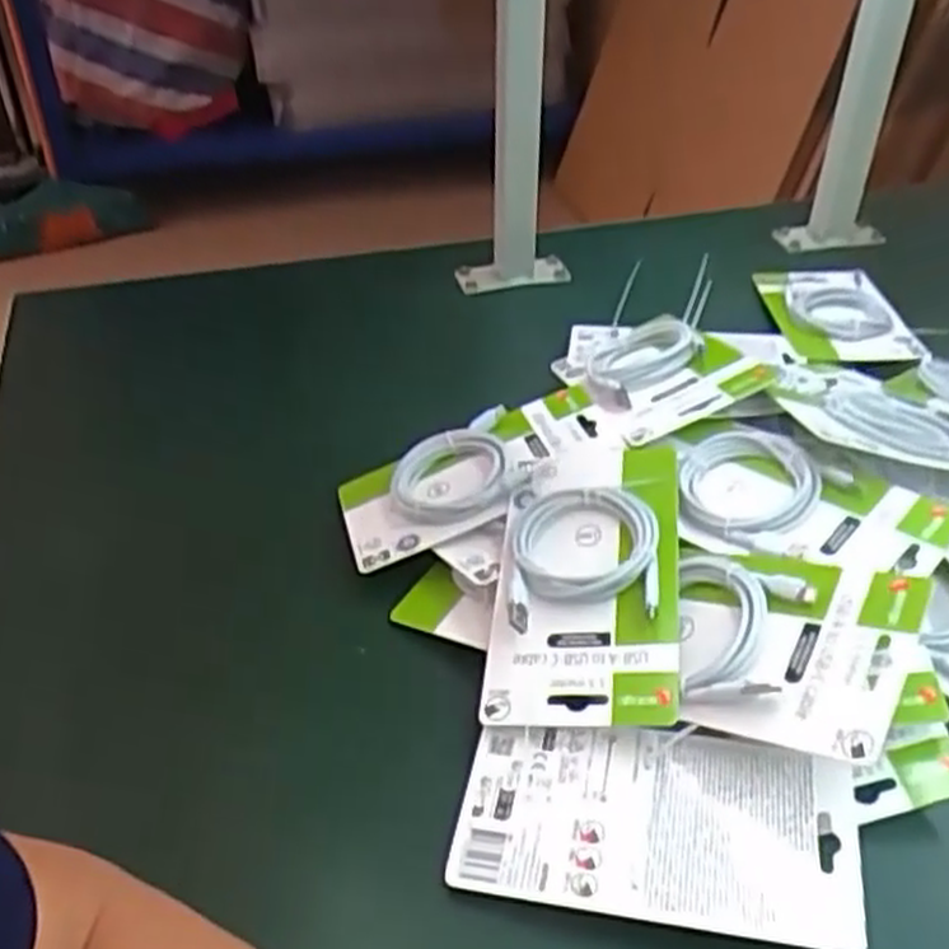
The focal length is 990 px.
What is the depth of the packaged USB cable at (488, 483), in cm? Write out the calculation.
Opposite edges: (350, 543), (600, 423)
True span ≈ 18.1 cm
Apparent span = √((600 - 350)² + (543 - 423)²) = 277 px
Depth = focal length × true span / apparent span = 990 × 18.1 / 277 = 64.7 cm
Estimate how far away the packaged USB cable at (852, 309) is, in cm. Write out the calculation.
Opposite edges: (752, 276), (930, 354)
True span ≈ 16.5 cm
Apparent span = √((930 - 752)² + (354 - 276)²) = 194 px
Depth = focal length × true span / apparent span = 990 × 16.5 / 194 = 84.2 cm
